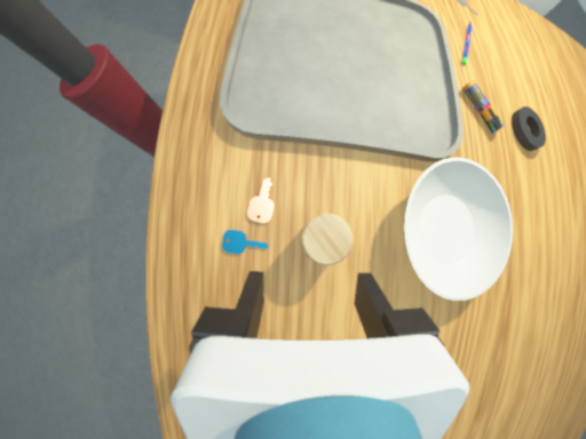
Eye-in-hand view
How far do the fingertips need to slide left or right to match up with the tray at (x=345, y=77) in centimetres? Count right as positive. 4.7
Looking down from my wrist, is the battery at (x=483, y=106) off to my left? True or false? False
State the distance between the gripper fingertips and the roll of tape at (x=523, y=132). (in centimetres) 35.4
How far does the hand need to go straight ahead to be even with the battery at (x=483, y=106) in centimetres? 15.2
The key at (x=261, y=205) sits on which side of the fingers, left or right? left
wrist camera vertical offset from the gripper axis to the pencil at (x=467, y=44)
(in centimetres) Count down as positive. -25.3
